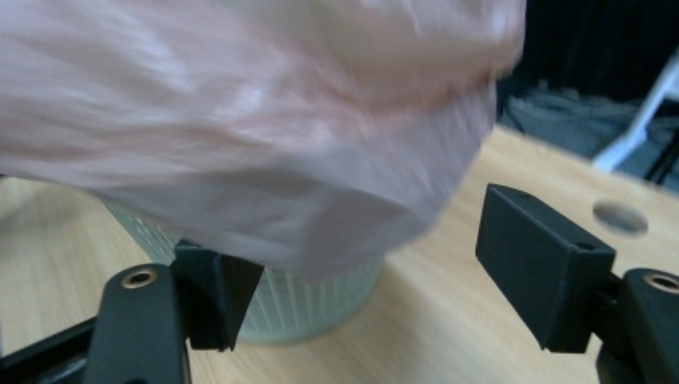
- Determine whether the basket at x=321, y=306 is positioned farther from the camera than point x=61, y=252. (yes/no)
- no
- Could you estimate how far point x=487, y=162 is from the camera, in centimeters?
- 45.1 cm
